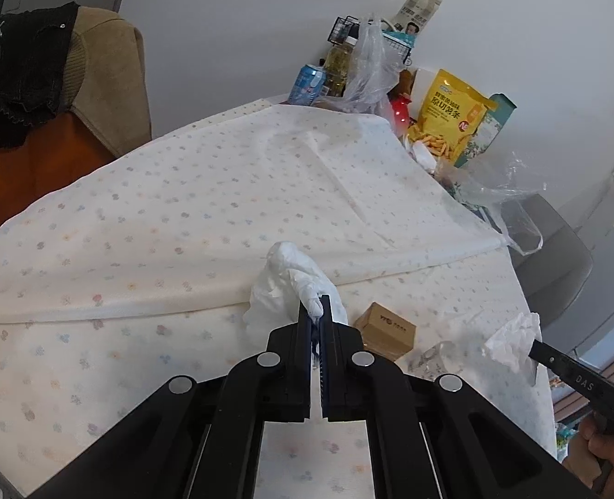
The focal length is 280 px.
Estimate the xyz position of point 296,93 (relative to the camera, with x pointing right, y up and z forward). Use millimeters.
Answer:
(-26, 373, 608)

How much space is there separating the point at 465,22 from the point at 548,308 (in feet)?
3.214

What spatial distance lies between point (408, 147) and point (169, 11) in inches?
48.58

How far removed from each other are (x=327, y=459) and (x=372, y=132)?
20.11 inches

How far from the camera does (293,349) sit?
93 mm

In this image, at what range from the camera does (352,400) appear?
0.233 ft

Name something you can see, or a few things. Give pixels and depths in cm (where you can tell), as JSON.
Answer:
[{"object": "chair", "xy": [35, 176]}, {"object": "crumpled white tissue", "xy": [284, 278], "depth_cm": 14.3}, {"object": "flowered tablecloth", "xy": [128, 343], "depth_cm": 15.2}, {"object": "small brown box", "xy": [385, 332], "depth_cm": 20.7}]

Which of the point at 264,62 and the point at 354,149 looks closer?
the point at 354,149

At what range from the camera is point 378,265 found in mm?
279

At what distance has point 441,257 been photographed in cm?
35.2

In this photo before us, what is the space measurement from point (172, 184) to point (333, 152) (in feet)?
0.974

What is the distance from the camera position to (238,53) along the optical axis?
3.024 feet

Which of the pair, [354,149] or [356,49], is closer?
[354,149]

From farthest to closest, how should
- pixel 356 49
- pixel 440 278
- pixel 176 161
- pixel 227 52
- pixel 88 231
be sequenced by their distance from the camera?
pixel 227 52, pixel 356 49, pixel 440 278, pixel 176 161, pixel 88 231

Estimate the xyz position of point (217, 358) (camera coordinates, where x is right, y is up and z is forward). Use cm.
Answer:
(-6.0, -7.4, 17.4)

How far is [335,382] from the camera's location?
0.077 metres

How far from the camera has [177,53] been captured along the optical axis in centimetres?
95.9

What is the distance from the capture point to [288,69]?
926 millimetres
